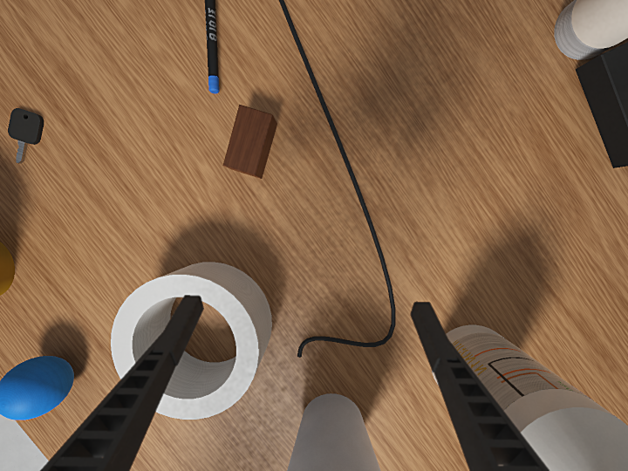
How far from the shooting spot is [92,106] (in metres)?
0.23

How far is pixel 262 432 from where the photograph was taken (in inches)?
9.75

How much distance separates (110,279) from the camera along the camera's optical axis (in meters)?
0.24

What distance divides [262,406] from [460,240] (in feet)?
0.74

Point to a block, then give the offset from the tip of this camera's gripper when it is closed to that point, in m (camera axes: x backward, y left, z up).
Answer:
(250,141), offset (-0.081, 0.045, 0.102)

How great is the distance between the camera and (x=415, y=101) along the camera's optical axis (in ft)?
0.71

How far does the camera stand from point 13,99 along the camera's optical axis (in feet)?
0.76

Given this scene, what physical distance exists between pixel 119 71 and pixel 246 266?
0.19 metres

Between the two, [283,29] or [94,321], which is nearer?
[283,29]

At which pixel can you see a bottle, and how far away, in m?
[544,405], 0.139 m

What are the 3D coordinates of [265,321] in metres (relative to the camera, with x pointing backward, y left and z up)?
(-0.217, 0.039, -0.069)

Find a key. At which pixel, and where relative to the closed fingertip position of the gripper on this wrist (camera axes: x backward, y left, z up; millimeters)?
(24, 130), offset (-108, 242, 120)

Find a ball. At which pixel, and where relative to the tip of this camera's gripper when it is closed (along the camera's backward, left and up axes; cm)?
(35, 387), offset (-9.0, 21.5, -8.7)

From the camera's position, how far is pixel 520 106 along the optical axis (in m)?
0.21

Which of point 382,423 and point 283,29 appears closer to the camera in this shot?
point 283,29

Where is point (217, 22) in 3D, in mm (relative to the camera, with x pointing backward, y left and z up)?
(-219, 78, 172)

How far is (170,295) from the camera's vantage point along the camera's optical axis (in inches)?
7.47

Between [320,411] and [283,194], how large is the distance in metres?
0.18

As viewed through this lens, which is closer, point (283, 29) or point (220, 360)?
point (283, 29)

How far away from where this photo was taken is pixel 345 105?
0.22 meters

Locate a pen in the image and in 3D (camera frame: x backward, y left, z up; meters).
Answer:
[212, 45], at (-0.213, 0.080, 0.149)

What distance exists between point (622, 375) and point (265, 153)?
35.1cm
